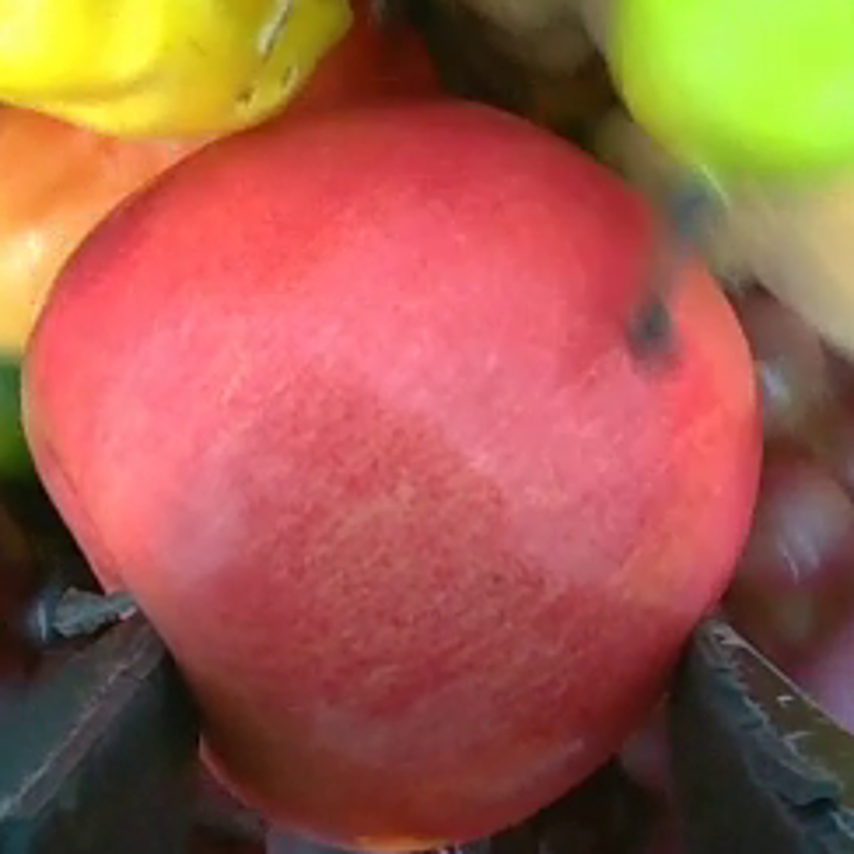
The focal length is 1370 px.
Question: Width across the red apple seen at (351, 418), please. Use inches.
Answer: 2.6 in

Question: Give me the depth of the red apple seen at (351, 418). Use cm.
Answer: 12.5 cm

